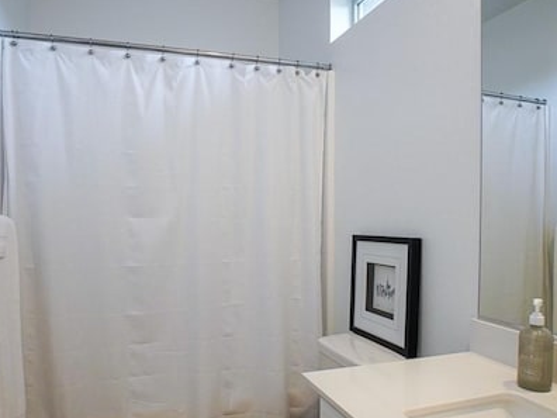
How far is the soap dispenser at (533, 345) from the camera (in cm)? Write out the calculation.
Opposite edges: (536, 298), (534, 391)
Physical span ~ 21.0 cm
Span in the image = sqrt((536 - 534)**2 + (391 - 298)**2) = 93 px
Focal length ~ 390 px
Distance = focal length * physical span / span in the image = 390 * 21.0 / 93 = 88.1 cm
